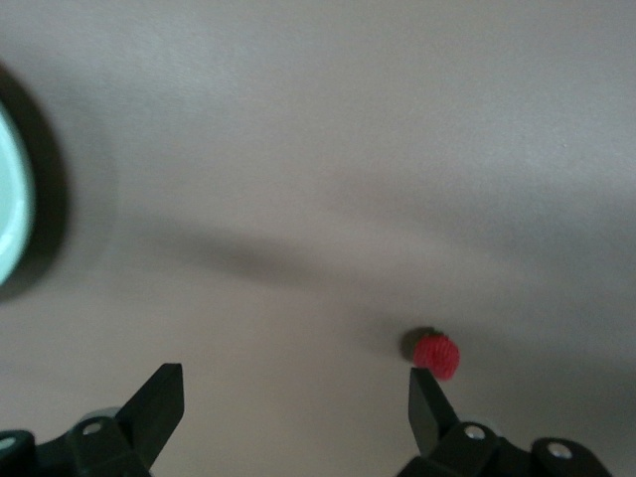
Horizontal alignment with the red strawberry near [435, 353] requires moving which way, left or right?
Right, that's it.

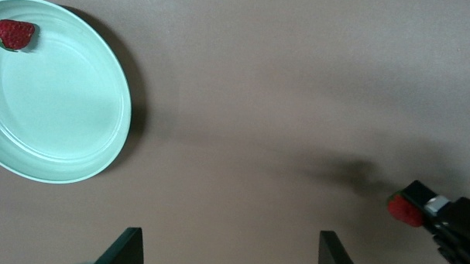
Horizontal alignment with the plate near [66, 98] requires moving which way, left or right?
Left, that's it.

